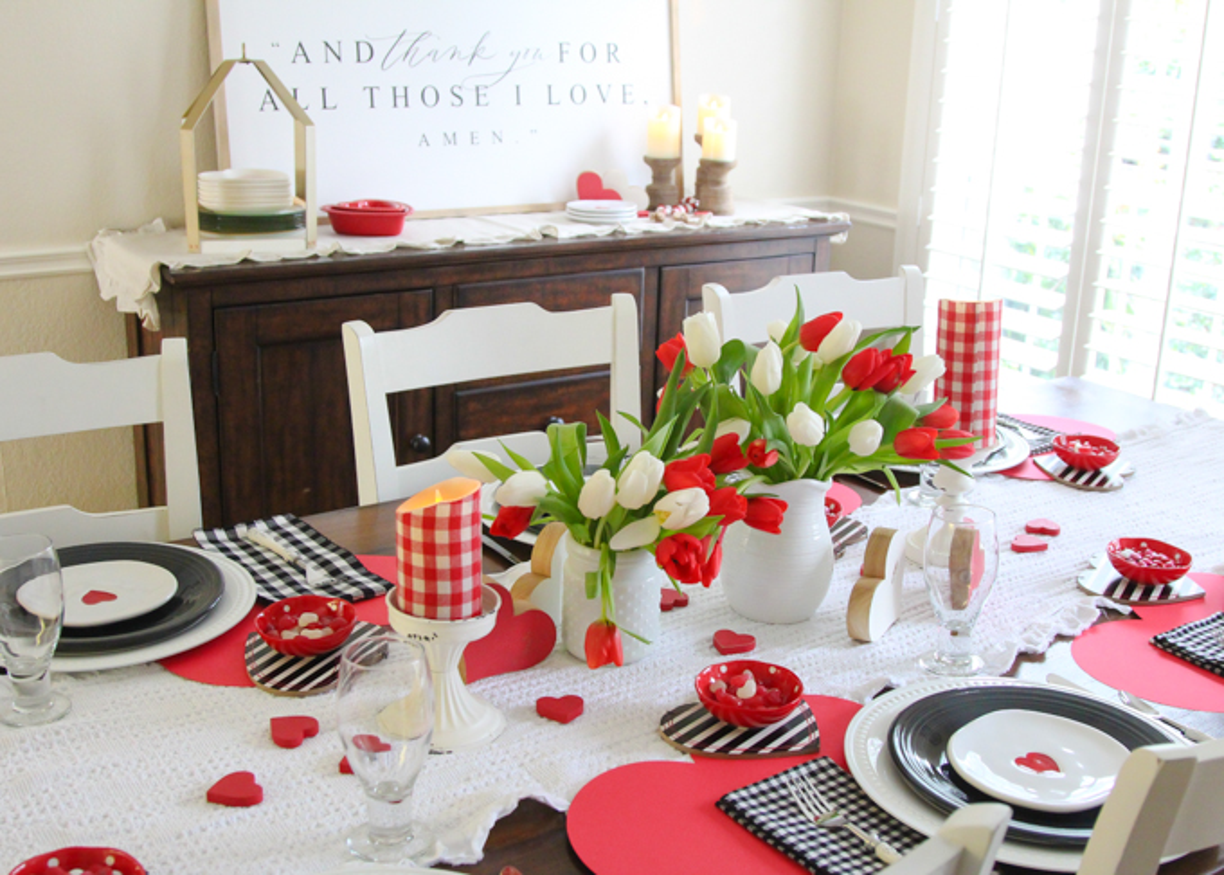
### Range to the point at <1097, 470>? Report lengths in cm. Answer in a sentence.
It's about 252 cm away.

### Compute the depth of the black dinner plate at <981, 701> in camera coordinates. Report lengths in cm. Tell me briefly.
182 cm from the camera.

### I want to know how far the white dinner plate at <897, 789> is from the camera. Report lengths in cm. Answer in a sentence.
I'd say 169 cm.

